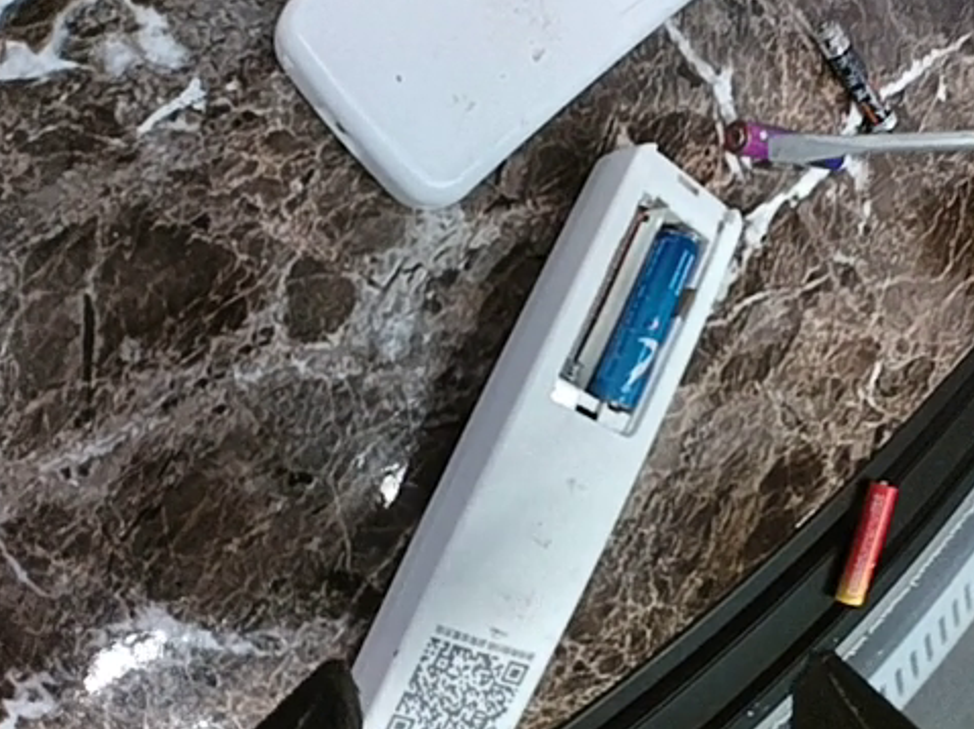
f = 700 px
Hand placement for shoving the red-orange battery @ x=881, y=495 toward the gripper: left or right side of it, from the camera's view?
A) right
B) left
A
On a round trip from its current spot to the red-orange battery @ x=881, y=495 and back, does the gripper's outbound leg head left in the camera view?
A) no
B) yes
A
